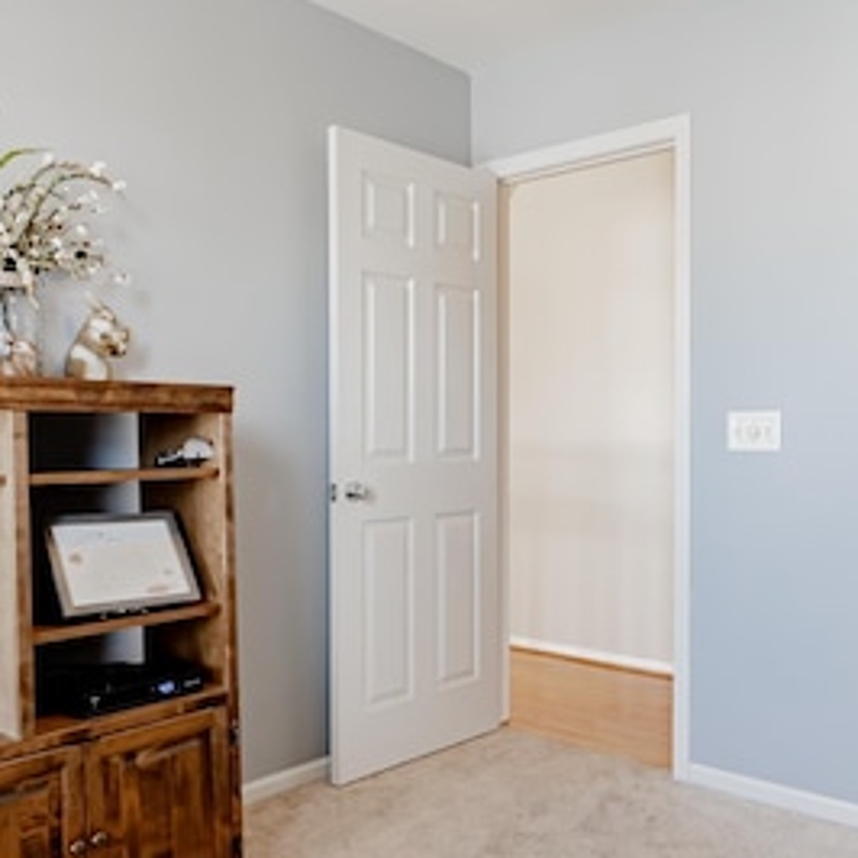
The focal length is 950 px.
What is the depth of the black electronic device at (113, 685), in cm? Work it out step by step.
Endpoints: (37, 691), (207, 682)
True span: about 39.0 cm
Apparent span = sqrt((207 - 37)^2 + (691 - 682)^2) = 170 px
Distance = focal length * true span / apparent span = 950 * 39.0 / 170 = 217.9 cm
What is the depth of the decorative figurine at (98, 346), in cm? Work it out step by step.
Endpoints: (104, 302), (72, 377)
True span: about 20.2 cm
Apparent span = sqrt((104 - 72)^2 + (377 - 302)^2) = 82 px
Distance = focal length * true span / apparent span = 950 * 20.2 / 82 = 234.0 cm
